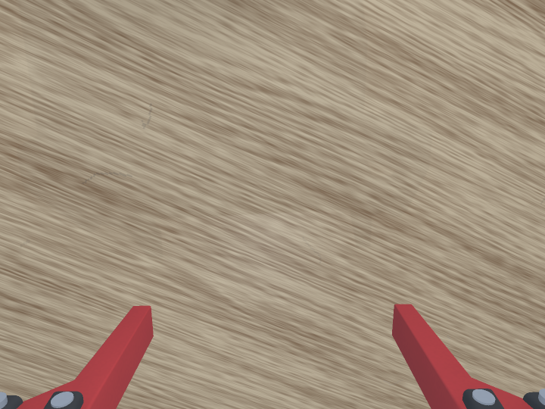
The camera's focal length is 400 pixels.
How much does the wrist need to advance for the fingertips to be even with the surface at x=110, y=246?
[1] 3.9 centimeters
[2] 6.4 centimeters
1
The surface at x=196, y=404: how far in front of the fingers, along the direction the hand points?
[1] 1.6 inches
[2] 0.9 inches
1
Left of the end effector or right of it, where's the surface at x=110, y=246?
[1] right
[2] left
2
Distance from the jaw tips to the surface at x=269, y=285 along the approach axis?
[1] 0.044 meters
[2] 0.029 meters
1
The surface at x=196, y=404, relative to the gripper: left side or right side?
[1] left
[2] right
1
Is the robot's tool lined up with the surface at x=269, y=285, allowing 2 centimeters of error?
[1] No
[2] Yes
2
